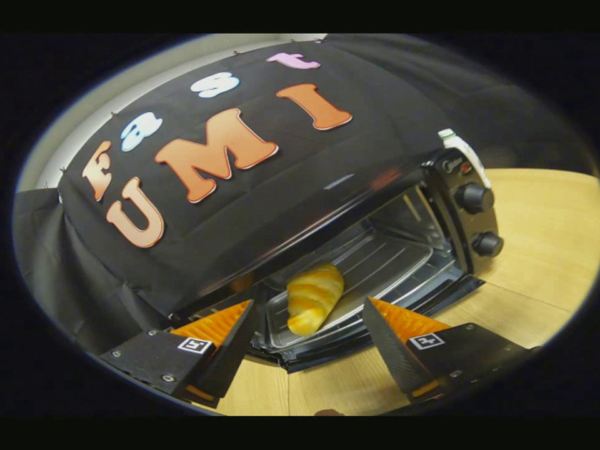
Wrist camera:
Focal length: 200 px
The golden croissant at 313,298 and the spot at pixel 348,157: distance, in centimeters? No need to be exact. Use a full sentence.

The straight-line distance between the golden croissant at 313,298 and the spot at pixel 348,157 is 62 cm.

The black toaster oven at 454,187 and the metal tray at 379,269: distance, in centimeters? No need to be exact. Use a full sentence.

The straight-line distance between the black toaster oven at 454,187 and the metal tray at 379,269 is 15 cm.

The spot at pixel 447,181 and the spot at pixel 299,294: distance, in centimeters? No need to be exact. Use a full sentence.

The straight-line distance between the spot at pixel 447,181 and the spot at pixel 299,294 is 20 cm.

